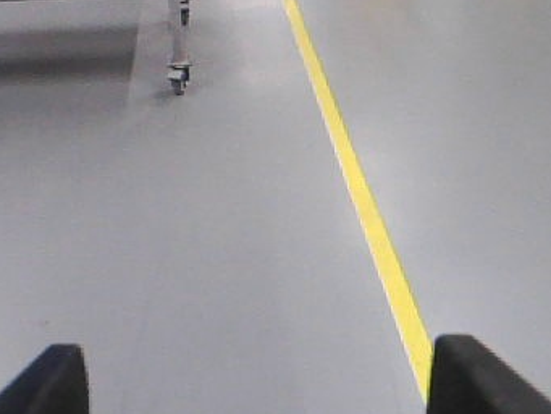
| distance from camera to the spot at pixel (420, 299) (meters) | 1.68 |
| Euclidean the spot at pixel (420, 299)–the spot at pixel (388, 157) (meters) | 0.76 |
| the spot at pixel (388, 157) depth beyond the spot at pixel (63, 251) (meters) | 0.39 |
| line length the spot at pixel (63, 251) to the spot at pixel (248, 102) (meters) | 0.97 |
